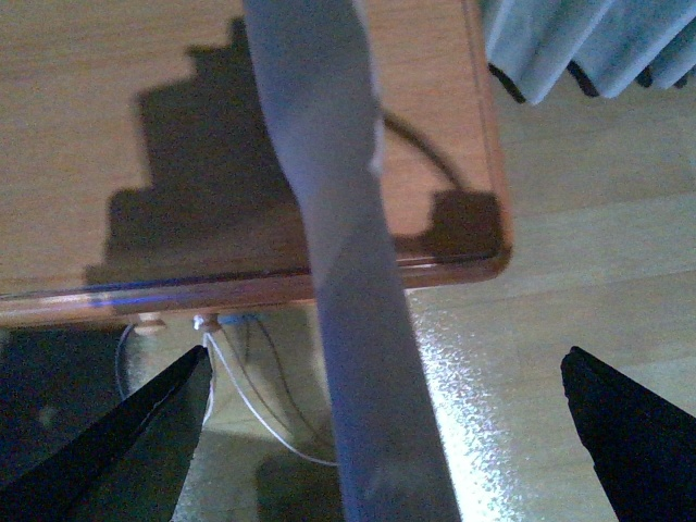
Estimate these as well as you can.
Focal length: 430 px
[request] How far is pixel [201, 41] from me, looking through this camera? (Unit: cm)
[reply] Roughly 20.8 cm.
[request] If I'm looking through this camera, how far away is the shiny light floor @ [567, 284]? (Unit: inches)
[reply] Roughly 27.8 in.
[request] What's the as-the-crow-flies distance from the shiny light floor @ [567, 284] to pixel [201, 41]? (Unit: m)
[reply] Roughly 0.672 m.
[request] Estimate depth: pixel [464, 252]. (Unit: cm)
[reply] Roughly 18.9 cm.
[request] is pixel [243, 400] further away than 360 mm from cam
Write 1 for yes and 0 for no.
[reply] 1
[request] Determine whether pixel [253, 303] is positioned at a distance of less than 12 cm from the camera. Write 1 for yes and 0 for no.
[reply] 0
